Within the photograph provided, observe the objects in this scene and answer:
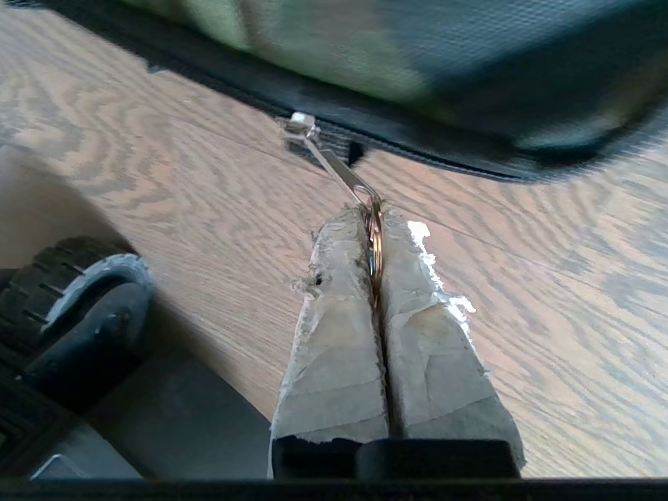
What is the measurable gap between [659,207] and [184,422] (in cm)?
39.9

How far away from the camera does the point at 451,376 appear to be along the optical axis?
0.255ft

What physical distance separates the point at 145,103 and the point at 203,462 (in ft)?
1.020

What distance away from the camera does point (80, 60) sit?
0.358 meters

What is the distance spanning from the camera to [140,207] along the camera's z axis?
0.431 m

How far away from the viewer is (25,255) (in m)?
0.581

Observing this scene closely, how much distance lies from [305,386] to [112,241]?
1.542 ft

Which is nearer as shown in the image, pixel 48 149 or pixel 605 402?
pixel 605 402

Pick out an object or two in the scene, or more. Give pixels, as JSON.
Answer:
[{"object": "metal ring", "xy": [375, 237]}]

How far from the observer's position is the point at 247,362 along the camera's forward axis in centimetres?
50.7

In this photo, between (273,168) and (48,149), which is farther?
(48,149)

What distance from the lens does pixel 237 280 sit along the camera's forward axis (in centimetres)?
43.3

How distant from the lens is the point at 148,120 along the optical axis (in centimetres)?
36.5

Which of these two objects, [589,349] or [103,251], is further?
[103,251]

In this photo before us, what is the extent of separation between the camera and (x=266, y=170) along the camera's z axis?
344 millimetres

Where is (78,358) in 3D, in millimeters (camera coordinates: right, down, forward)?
(-230, 97, 399)

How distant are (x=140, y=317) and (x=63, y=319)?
96 mm

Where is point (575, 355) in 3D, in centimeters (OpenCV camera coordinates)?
(17.5, 7.6, 32.4)
